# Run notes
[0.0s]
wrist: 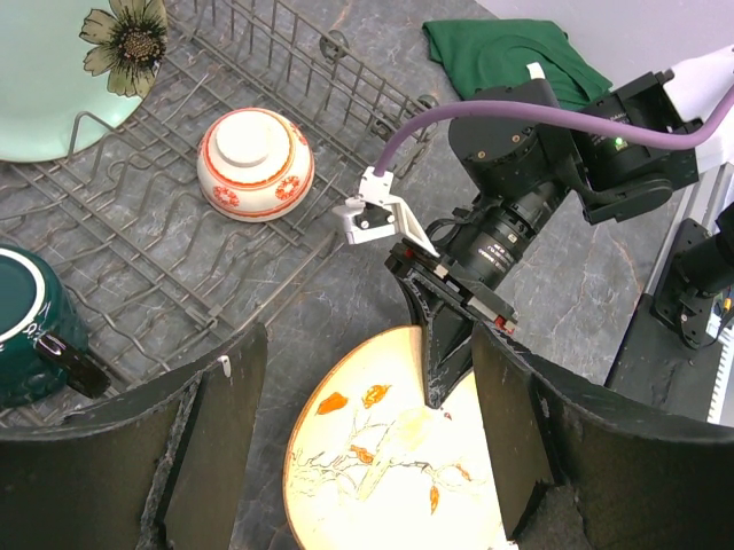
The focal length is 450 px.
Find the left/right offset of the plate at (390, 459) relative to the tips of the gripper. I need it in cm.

Measured sideways from the fingers, the position of the plate at (390, 459) is 1.5 cm to the right.

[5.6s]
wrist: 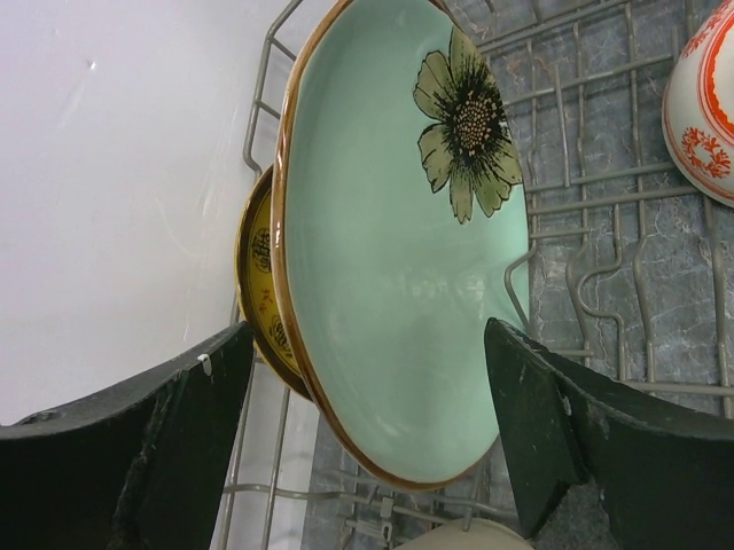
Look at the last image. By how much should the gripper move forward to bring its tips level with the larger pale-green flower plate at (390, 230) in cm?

Moving straight along its axis, the tool tip reaches the level of the larger pale-green flower plate at (390, 230) after 4.7 cm.

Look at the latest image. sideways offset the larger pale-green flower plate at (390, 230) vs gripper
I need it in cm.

Measured sideways from the fingers, the position of the larger pale-green flower plate at (390, 230) is 0.8 cm to the right.

